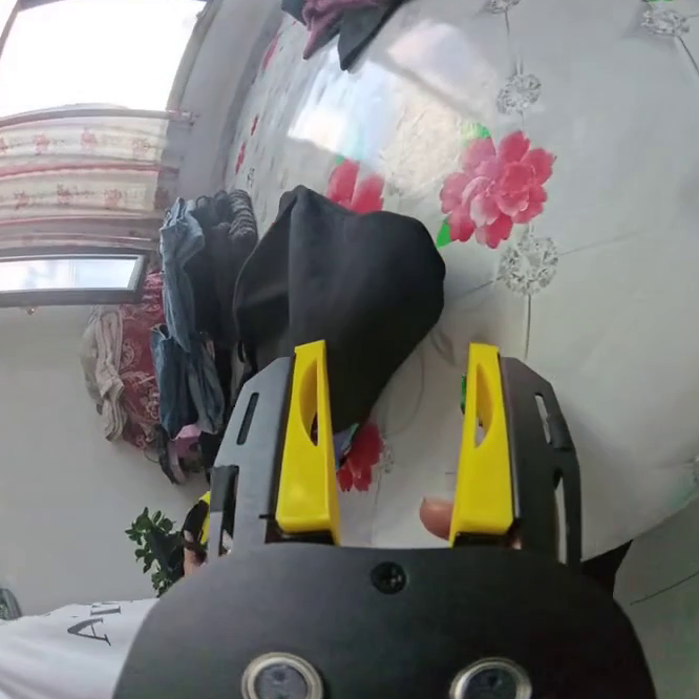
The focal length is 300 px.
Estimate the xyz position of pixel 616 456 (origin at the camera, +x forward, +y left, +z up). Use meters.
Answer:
(0.101, -0.129, -0.053)

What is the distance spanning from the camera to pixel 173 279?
0.64m

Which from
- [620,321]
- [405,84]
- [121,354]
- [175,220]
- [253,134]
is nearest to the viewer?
[620,321]

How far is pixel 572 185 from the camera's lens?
4.66 inches

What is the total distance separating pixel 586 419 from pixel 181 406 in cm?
104.4

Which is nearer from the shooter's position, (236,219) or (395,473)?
(395,473)

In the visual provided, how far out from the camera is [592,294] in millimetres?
115

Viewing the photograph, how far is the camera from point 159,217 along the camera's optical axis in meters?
1.58

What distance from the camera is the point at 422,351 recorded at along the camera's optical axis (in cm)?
21.8

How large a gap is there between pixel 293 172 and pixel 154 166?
159.0 centimetres

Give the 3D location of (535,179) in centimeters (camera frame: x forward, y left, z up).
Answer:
(13.7, -10.9, 10.2)

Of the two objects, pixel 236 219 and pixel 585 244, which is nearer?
pixel 585 244

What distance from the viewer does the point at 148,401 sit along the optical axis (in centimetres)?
129.1

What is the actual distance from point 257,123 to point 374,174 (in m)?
0.92

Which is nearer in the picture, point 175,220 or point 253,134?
point 175,220

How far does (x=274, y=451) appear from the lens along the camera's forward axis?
7.6 cm

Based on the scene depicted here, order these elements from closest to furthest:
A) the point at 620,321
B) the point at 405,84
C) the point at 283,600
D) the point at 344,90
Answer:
the point at 283,600 < the point at 620,321 < the point at 405,84 < the point at 344,90

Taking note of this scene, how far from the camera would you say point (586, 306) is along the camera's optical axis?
0.388 ft

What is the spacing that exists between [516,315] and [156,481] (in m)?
1.91

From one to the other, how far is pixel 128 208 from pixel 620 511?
2.28m

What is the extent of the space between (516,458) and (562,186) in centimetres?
15.3

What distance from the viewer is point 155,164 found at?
1363 millimetres

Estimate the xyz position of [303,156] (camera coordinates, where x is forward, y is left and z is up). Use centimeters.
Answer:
(44.6, 8.4, 33.0)
